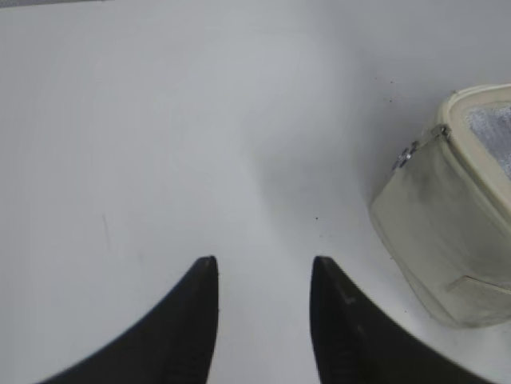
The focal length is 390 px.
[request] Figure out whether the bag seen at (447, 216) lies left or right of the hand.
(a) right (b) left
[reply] (a) right
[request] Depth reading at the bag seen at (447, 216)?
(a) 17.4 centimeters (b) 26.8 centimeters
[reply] (b) 26.8 centimeters
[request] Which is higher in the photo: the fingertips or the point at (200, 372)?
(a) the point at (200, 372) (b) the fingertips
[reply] (b) the fingertips
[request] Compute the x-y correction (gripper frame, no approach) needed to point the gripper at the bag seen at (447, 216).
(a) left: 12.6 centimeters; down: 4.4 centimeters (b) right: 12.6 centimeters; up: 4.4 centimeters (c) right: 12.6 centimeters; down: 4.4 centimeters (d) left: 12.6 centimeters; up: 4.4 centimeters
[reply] (c) right: 12.6 centimeters; down: 4.4 centimeters
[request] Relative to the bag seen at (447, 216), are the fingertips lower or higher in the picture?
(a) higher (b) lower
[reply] (b) lower
